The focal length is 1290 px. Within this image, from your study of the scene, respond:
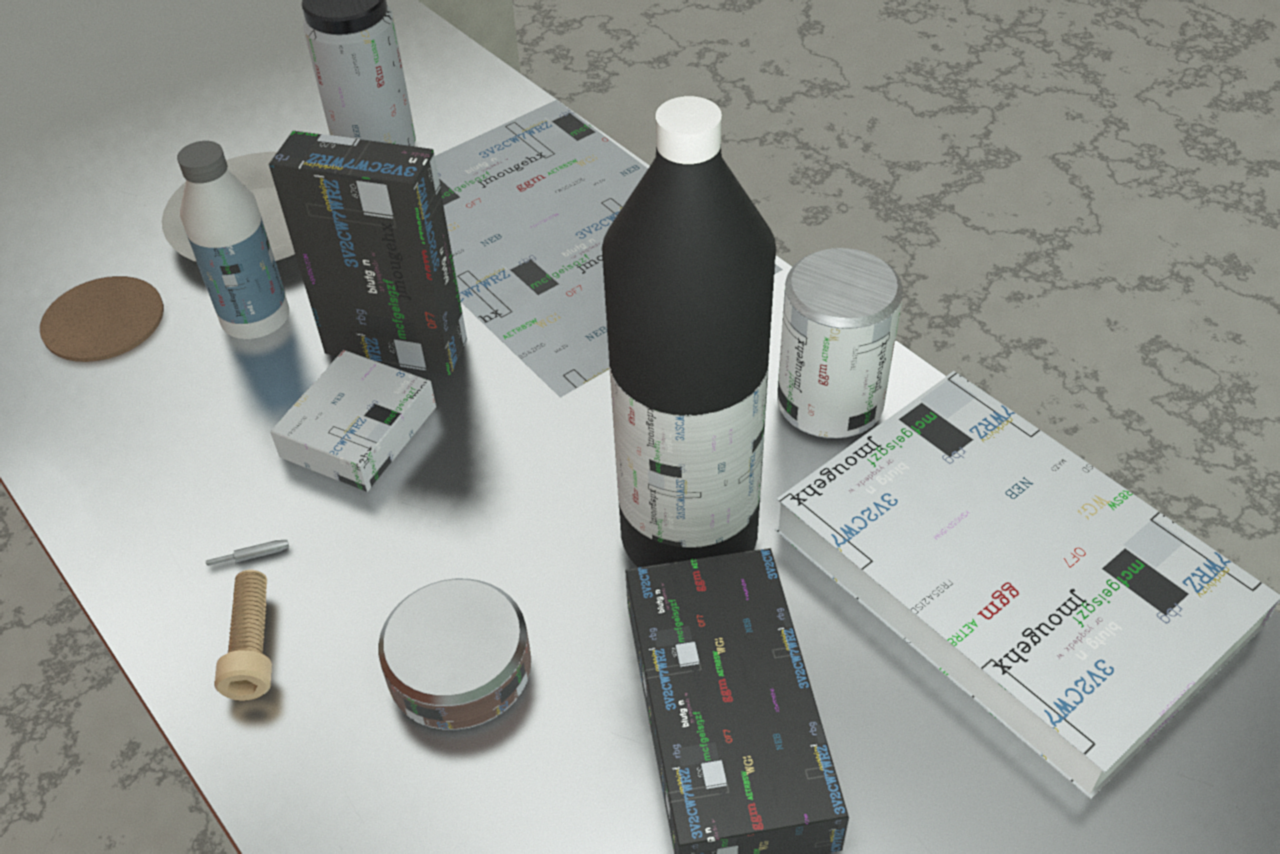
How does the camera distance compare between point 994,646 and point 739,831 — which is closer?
point 739,831

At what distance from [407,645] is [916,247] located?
1.87 meters

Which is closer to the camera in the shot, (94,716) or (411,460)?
(411,460)

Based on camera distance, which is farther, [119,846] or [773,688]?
[119,846]

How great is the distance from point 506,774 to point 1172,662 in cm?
37.2

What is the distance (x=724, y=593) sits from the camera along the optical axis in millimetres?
742

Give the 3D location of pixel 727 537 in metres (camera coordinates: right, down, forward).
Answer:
(0.052, 0.066, 0.768)

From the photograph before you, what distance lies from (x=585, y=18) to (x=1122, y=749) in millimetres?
2601

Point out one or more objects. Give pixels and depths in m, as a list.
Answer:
- book [1026,576]: 0.754 m

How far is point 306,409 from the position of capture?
866mm

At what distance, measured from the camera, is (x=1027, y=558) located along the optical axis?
0.76m

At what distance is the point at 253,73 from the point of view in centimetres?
119.0

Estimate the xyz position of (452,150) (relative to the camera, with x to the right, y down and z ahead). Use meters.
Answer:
(-0.160, -0.235, 1.102)

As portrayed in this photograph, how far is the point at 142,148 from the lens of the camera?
111.7 cm

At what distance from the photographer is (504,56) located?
2.49 m

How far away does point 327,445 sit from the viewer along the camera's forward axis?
84.4 cm

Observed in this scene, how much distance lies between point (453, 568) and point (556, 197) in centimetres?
37.2

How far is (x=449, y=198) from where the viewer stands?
1.06 m
